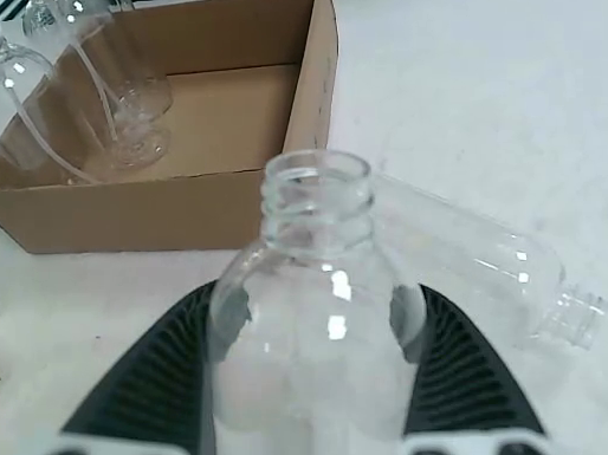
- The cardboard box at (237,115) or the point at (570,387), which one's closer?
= point at (570,387)
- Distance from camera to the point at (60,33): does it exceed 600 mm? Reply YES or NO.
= NO
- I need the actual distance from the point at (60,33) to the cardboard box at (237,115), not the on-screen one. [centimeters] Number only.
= 10.4
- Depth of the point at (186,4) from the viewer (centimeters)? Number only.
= 31.7
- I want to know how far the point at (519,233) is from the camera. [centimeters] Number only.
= 22.9
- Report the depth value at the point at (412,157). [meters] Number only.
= 0.272
